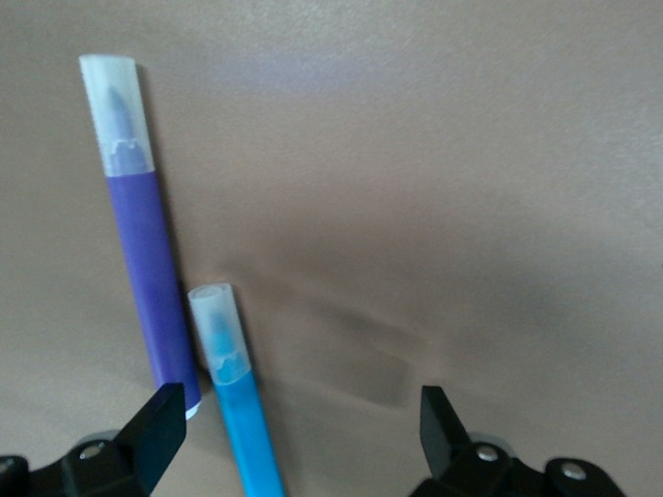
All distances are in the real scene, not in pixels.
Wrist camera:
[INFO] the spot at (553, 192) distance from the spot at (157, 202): 0.130 m
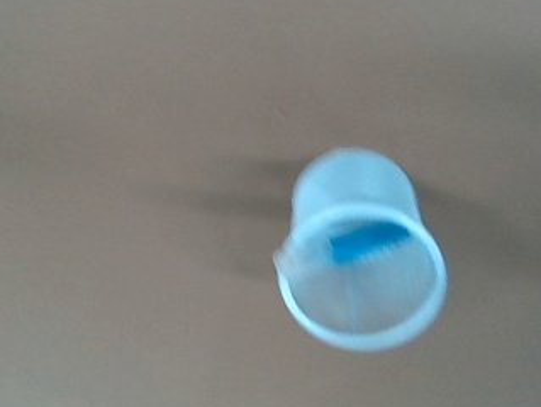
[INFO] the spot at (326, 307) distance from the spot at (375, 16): 0.178 m
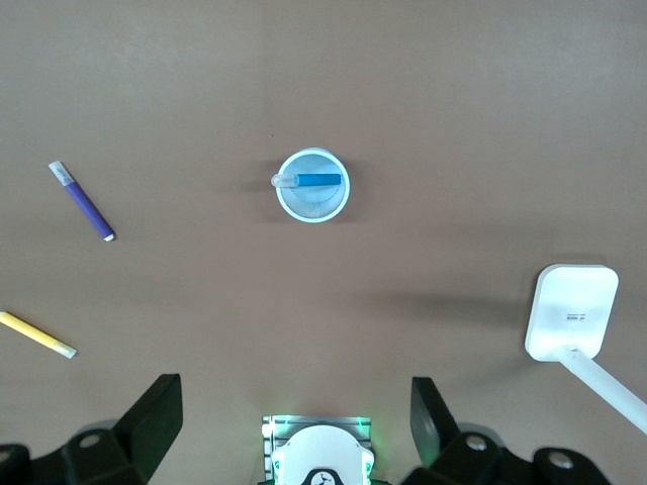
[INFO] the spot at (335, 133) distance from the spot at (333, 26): 0.137 m
